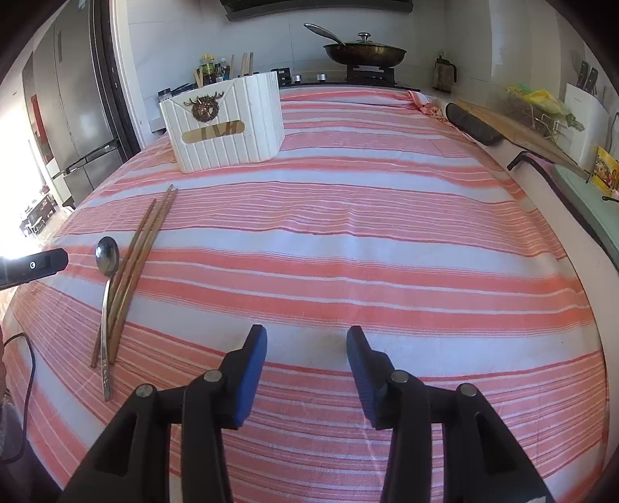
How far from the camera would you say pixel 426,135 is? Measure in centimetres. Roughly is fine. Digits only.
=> 34
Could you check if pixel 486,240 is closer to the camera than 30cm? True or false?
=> True.
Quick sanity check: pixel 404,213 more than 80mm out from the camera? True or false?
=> True.
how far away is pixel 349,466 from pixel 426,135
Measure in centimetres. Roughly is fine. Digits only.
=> 47
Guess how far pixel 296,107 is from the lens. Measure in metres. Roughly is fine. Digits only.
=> 0.53
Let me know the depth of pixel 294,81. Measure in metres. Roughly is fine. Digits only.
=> 0.63
